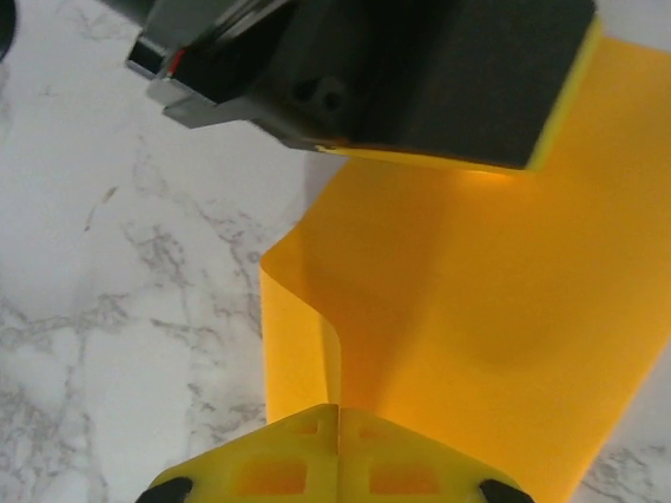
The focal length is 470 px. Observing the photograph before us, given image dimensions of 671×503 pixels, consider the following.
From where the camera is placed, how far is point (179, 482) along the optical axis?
0.063 metres

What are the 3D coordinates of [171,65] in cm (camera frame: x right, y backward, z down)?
(-3.0, -8.4, -3.4)

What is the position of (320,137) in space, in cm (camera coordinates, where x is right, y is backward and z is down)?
(-0.3, -8.0, -1.9)

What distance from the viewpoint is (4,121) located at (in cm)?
23.9

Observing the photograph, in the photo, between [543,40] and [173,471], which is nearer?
[173,471]

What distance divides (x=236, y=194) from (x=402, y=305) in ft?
0.243

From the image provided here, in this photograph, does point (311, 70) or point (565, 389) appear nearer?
point (311, 70)

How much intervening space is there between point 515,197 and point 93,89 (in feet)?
0.657

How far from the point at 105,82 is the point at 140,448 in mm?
169

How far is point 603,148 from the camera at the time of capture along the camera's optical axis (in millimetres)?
122

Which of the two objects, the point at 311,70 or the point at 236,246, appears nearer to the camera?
the point at 311,70

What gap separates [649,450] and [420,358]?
5.1cm

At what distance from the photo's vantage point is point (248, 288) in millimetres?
147

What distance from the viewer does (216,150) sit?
175 millimetres

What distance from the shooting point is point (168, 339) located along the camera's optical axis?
0.150 meters

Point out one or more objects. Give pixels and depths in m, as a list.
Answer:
- sheet (478, 308): 0.117 m

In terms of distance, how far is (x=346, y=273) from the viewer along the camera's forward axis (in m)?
0.134

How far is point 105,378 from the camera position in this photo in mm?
153
